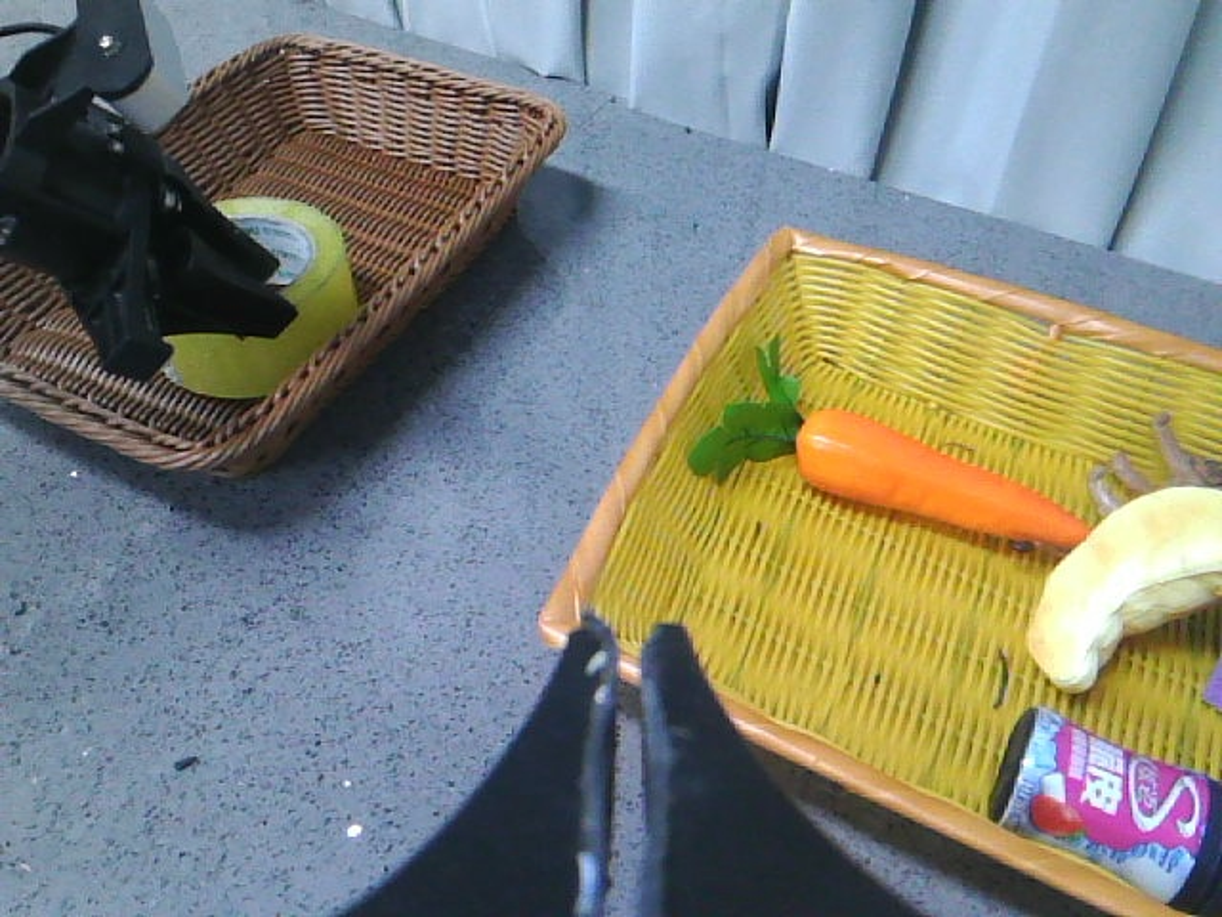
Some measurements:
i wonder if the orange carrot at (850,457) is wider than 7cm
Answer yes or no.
No.

